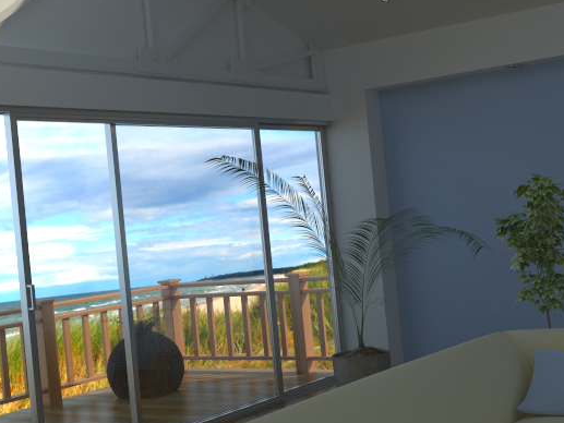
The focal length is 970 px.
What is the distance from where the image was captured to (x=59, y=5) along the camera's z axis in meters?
5.60

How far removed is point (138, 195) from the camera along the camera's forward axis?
5.92 m

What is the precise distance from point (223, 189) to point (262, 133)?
665 mm

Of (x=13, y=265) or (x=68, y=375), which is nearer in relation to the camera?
(x=68, y=375)

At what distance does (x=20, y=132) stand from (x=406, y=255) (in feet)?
10.6

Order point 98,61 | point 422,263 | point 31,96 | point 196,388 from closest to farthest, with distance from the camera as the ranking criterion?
point 31,96
point 98,61
point 196,388
point 422,263

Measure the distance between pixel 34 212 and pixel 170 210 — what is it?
1.02 meters

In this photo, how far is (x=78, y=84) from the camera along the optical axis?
553cm

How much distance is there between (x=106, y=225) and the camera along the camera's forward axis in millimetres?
5709

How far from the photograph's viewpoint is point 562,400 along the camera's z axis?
391cm

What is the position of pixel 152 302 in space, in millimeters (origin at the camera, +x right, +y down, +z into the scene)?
(-776, 549, 5944)

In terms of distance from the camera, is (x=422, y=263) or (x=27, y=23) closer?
(x=27, y=23)

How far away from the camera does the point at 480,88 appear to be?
6947 millimetres

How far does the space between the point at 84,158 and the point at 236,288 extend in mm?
1481

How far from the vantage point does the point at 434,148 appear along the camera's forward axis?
7.20 meters

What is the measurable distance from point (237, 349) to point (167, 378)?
664mm

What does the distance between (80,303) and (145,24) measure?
1803 millimetres

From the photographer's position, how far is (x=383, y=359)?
611 centimetres

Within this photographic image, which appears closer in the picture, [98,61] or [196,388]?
[98,61]

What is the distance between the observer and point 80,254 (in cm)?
554

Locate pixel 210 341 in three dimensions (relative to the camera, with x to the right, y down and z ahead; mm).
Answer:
(-459, 839, 6315)

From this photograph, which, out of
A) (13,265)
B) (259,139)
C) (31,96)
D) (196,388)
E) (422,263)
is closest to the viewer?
(31,96)

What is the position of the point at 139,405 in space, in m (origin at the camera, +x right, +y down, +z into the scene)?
(-0.83, 1.14, 5.80)
